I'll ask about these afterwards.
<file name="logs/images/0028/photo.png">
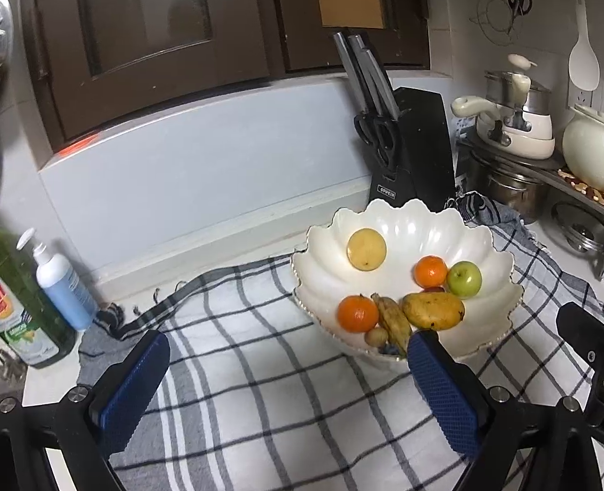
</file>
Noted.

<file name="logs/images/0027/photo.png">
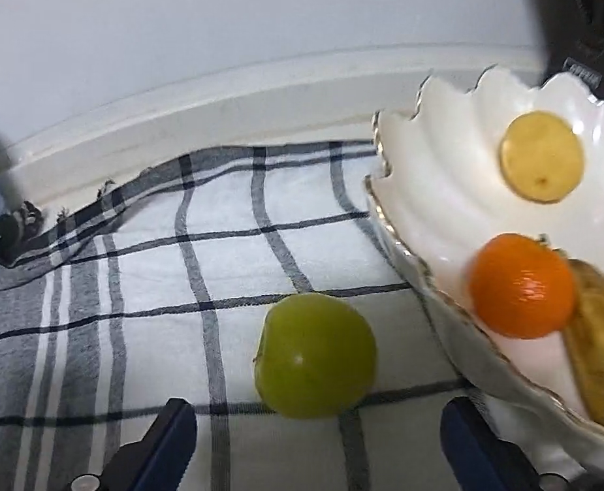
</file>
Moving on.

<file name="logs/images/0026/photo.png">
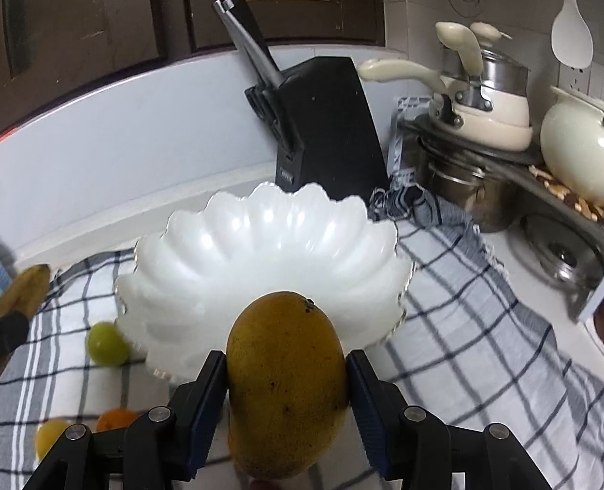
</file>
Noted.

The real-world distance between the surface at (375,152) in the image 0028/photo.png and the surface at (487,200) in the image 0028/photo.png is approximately twenty-five centimetres.
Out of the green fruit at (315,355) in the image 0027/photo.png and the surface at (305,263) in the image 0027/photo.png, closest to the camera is the green fruit at (315,355) in the image 0027/photo.png.
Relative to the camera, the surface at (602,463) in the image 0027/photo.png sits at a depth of eight centimetres.
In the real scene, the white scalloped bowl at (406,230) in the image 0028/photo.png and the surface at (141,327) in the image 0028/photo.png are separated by forty-two centimetres, point to point.
